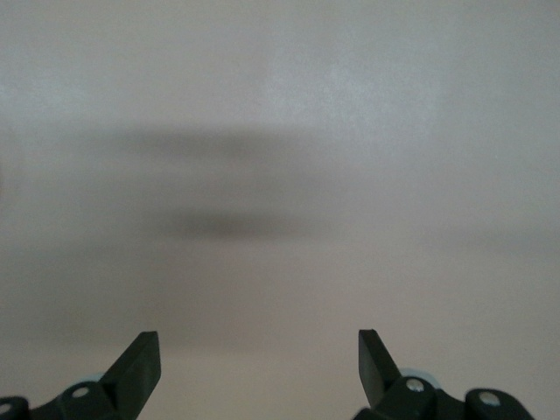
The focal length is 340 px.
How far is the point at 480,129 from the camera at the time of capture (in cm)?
36.7

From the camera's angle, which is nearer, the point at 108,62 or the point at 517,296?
the point at 108,62

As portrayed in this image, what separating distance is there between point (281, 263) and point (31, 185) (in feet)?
0.994

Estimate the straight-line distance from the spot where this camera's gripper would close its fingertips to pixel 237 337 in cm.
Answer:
28.7

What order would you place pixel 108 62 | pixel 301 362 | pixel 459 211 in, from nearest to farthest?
pixel 108 62, pixel 459 211, pixel 301 362

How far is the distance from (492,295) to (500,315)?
3.1 cm

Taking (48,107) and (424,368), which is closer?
(48,107)

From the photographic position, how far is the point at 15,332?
42.7 cm

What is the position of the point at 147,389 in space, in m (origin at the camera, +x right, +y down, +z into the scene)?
(-0.054, 0.072, 0.135)

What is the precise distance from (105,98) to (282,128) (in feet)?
0.634

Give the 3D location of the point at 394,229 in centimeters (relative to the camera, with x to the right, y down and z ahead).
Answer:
(13.1, 2.1, 39.6)

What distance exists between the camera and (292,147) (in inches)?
14.87

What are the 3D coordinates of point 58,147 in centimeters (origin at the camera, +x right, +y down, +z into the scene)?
(-25.0, -7.2, 37.5)

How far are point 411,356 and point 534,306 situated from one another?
0.535ft

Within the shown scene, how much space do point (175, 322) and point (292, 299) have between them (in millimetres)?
151

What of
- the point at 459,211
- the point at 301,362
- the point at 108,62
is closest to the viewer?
the point at 108,62

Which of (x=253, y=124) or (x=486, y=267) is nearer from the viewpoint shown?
(x=253, y=124)

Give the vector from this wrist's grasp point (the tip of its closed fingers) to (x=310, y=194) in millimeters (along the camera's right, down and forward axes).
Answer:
(43, -79, 229)

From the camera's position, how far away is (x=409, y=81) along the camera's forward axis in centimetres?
35.6

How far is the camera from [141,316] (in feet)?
1.383

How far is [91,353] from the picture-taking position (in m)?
0.432

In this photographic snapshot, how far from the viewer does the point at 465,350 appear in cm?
43.2

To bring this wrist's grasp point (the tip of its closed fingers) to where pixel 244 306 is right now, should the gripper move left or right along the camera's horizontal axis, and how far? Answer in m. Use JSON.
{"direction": "left", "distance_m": 0.036}

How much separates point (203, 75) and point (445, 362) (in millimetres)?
457

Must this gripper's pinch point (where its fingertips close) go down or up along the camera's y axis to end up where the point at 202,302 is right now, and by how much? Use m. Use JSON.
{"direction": "down", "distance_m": 0.053}

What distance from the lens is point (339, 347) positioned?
0.431 metres

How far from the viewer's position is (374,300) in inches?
16.46
